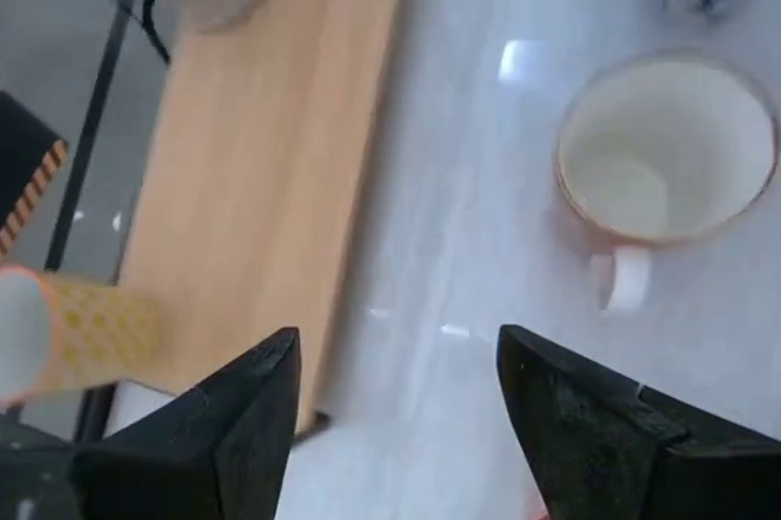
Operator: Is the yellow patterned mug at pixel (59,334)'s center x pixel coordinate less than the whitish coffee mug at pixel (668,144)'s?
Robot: yes
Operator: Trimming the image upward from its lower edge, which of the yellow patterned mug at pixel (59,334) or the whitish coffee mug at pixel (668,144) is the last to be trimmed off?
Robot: the whitish coffee mug
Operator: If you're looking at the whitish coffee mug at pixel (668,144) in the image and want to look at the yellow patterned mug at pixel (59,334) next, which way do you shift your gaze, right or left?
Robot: left
